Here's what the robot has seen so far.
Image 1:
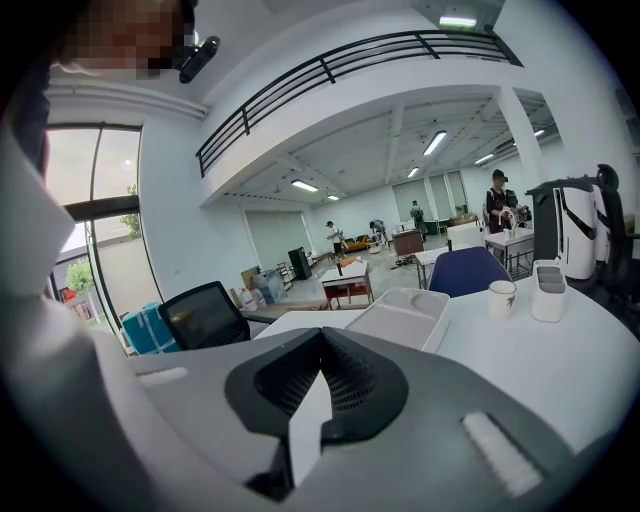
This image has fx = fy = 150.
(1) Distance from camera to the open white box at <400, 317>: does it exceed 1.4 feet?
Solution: No
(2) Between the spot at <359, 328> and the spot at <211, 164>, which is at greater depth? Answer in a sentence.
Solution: The spot at <211, 164> is further away.
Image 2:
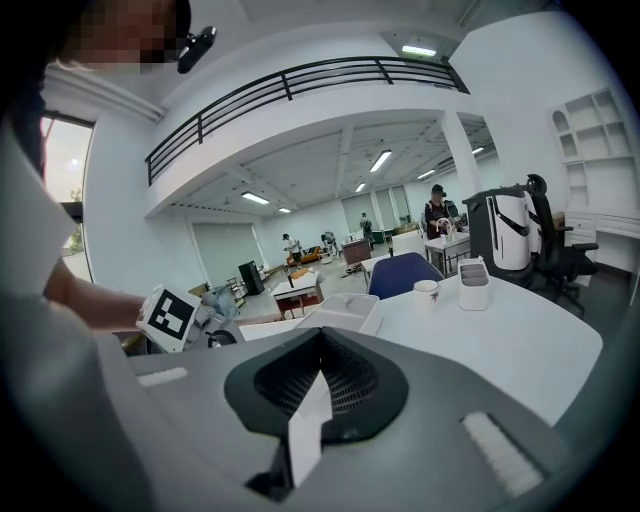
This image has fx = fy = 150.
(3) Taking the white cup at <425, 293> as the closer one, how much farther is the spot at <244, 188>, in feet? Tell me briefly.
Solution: Around 9.1 feet deeper.
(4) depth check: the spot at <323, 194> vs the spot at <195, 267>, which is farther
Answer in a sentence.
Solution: The spot at <323, 194> is farther.
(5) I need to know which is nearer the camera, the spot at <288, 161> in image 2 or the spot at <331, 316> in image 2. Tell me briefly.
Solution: Going with the spot at <331, 316> in image 2.
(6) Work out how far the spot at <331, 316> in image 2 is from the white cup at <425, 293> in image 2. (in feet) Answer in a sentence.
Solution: It's about 0.9 feet.
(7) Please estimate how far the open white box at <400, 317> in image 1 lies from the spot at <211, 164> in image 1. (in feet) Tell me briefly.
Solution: Straight line: 12.3 feet.
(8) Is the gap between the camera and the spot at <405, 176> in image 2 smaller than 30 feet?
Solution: Yes
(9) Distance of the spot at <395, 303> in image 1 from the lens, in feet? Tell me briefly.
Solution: Depth: 1.3 feet.
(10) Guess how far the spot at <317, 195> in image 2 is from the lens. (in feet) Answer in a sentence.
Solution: It's about 15.9 feet away.
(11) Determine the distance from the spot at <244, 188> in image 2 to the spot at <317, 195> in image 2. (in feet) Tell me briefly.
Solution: Estimated: 7.9 feet.
